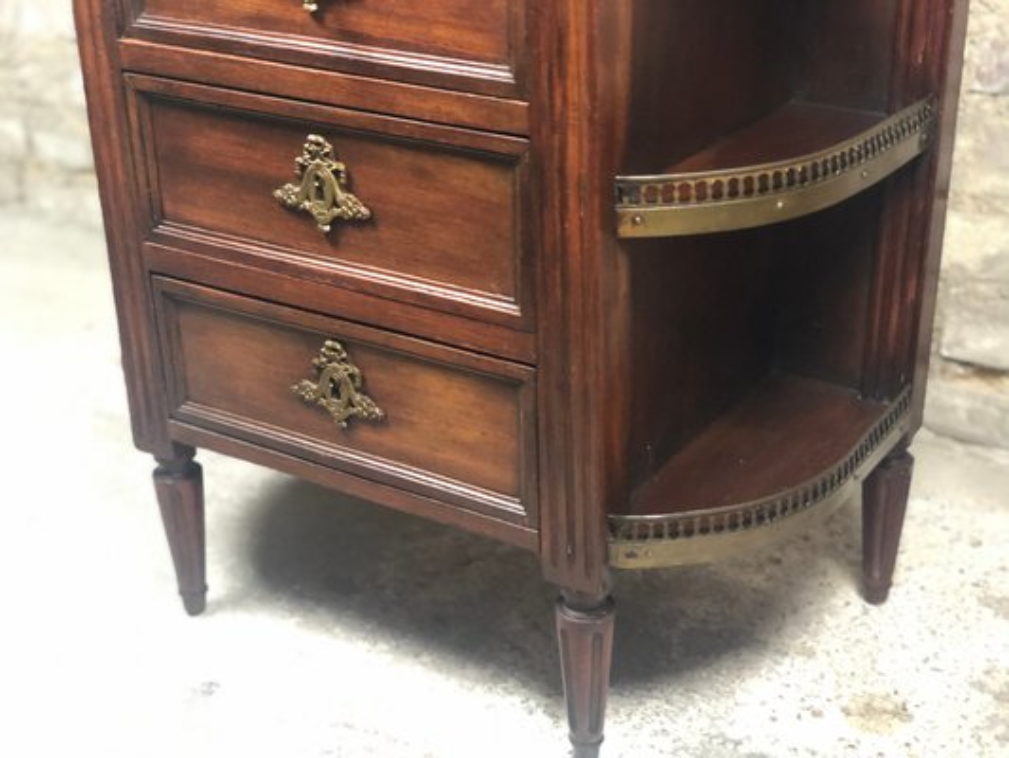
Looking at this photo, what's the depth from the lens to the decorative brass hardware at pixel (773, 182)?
From the lens, the decorative brass hardware at pixel (773, 182) is about 1.85 meters away.
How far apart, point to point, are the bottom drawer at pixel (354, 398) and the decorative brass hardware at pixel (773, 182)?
The actual distance between the bottom drawer at pixel (354, 398) and the decorative brass hardware at pixel (773, 182) is close to 0.42 meters.
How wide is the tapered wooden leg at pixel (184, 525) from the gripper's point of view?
Edge to edge, the tapered wooden leg at pixel (184, 525) spans 0.04 meters.
